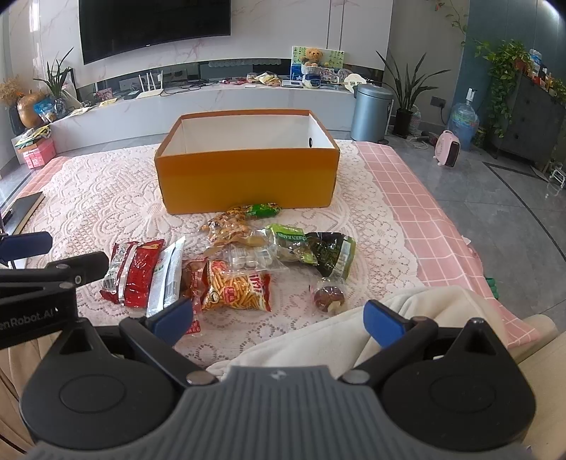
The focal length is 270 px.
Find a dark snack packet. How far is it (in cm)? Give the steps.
Pixel: (333, 249)
Edge pixels: (312, 251), (353, 258)
Size in pixels = sqrt((353 - 312)**2 + (258 - 251)**2) = 42 px
Real size ~ 5.8 cm
Depth = focal length * real size / size in pixels = 270 * 5.8 / 42 = 37.3 cm
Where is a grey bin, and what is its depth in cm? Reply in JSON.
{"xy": [374, 101], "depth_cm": 145.3}
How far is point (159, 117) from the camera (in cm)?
162.0
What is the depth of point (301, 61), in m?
1.620
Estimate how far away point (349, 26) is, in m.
1.439
